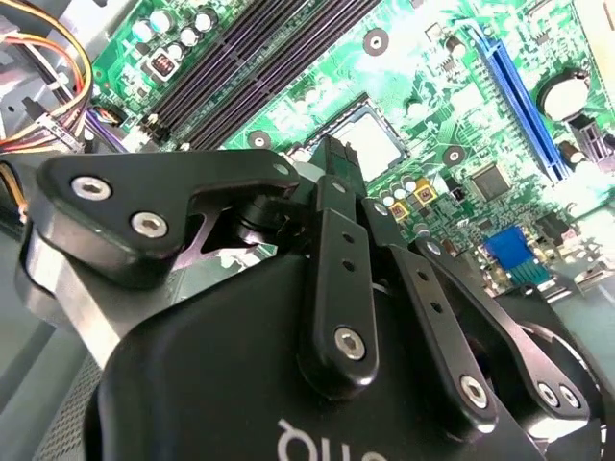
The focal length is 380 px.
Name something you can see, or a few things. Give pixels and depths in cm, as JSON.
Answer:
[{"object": "cpu", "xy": [374, 144], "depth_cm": 19.8}]

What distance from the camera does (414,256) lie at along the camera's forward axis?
0.362ft

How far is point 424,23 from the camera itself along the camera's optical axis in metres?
0.170

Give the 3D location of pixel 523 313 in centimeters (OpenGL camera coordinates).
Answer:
(11.0, -4.3, -19.0)

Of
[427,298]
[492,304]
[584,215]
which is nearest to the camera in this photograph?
[427,298]

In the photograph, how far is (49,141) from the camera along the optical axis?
0.164 meters

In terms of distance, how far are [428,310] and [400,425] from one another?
29 mm

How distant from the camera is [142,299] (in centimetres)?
7.5

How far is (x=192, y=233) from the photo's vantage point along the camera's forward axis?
99 mm

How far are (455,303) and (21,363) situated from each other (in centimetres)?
22.1

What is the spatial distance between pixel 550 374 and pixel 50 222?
121 mm

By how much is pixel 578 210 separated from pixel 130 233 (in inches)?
10.08

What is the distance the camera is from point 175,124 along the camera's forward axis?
192 mm

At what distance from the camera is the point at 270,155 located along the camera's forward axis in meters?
0.123

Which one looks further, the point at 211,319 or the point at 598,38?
the point at 598,38

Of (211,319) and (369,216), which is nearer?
(211,319)

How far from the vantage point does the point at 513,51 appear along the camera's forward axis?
0.176 m

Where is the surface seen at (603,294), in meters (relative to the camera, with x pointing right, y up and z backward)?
(0.158, -0.035, -0.200)
